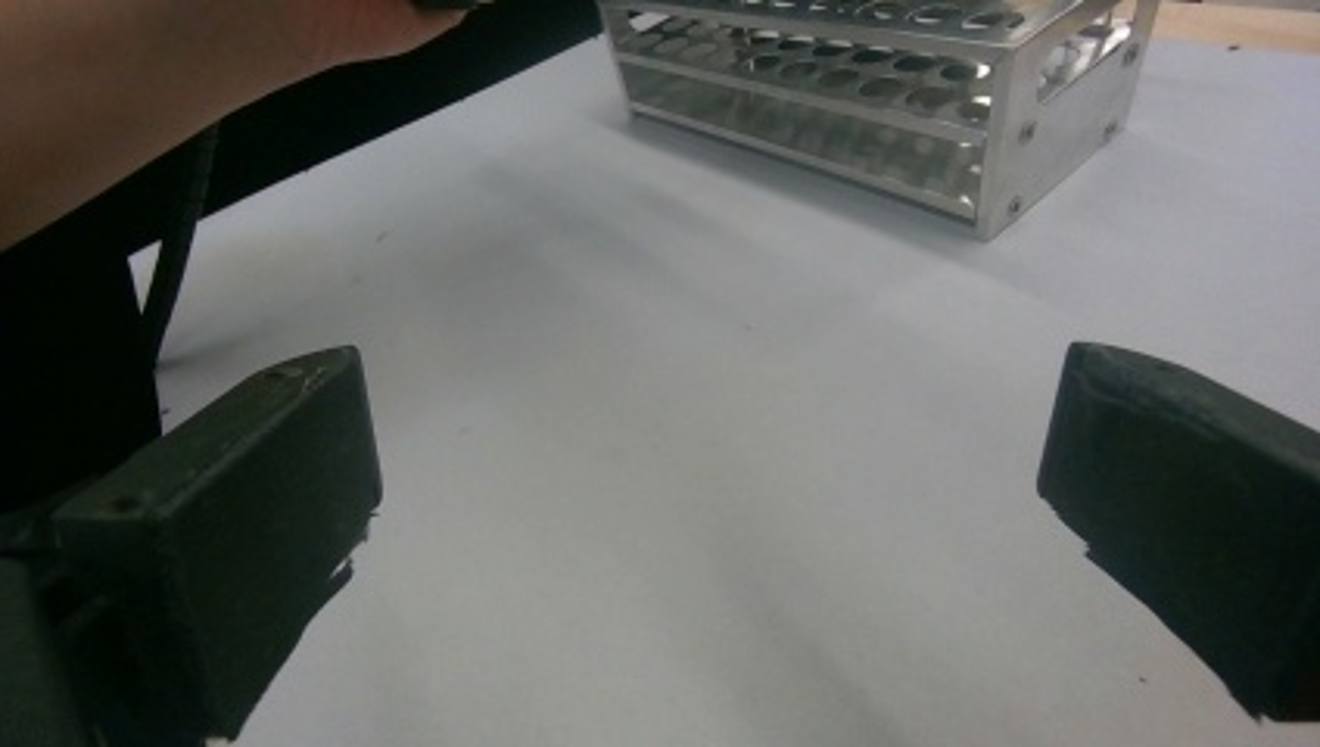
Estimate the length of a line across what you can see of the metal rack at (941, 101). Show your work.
Real size ≈ 21.8 cm
Edge pixels: (664, 119), (1122, 119)
Size in the image = 1122 - 664 = 458 px
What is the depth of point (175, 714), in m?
0.06
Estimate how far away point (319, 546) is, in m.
0.08
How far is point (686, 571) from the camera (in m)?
0.19
